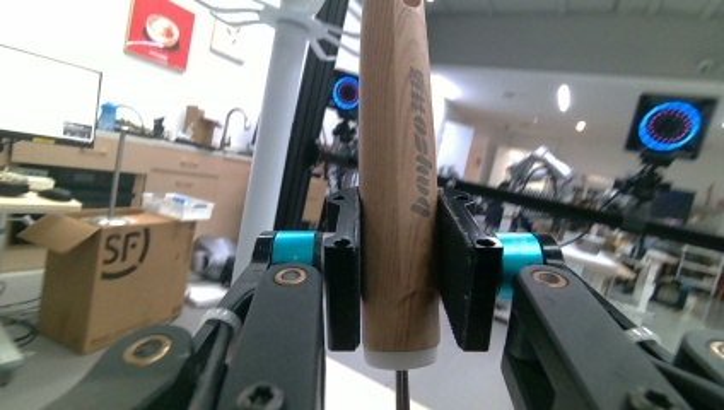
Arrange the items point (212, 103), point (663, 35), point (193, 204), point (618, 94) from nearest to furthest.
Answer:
point (193, 204)
point (212, 103)
point (663, 35)
point (618, 94)

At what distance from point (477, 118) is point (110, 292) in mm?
5059

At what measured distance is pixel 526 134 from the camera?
16.988 feet

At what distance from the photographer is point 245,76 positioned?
3.490 meters

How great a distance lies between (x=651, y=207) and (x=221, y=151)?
284.9 cm

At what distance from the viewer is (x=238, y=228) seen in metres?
3.162

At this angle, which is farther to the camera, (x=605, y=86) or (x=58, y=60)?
(x=605, y=86)

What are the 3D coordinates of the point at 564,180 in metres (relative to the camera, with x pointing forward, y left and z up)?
(2.472, -1.353, 0.167)

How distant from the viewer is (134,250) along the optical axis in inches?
60.38

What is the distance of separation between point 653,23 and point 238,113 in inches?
186.19

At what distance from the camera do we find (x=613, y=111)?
15.593 feet

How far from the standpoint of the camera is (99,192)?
223.5cm

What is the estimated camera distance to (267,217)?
238 mm

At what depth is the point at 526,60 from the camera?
482.4 cm

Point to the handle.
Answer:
(397, 171)

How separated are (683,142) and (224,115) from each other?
10.817ft

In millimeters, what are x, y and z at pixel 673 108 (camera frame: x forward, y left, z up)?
(748, -633, 197)
